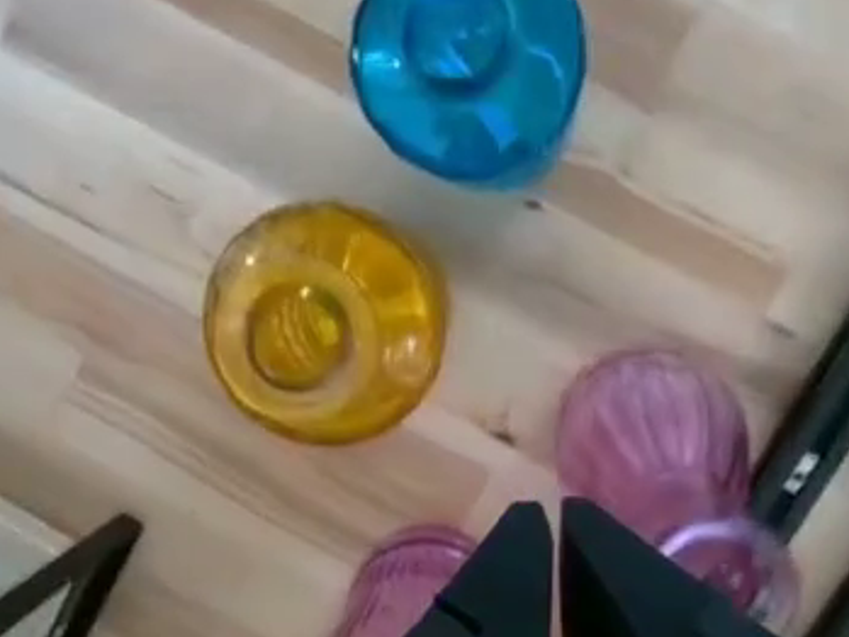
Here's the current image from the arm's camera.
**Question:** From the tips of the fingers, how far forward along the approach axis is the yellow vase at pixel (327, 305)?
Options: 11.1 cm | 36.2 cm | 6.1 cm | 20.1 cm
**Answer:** 11.1 cm

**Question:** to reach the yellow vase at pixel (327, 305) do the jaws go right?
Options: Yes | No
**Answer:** No

